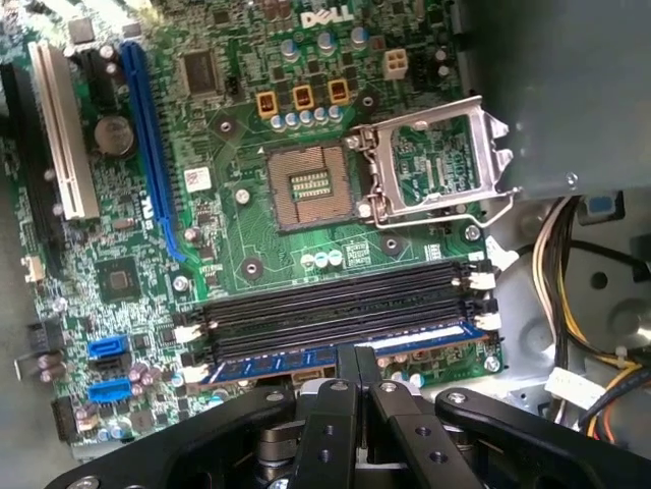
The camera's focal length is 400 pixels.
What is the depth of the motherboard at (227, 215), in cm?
20.5
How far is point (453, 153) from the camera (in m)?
0.208
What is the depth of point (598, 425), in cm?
19.5
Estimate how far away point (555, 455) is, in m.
0.084
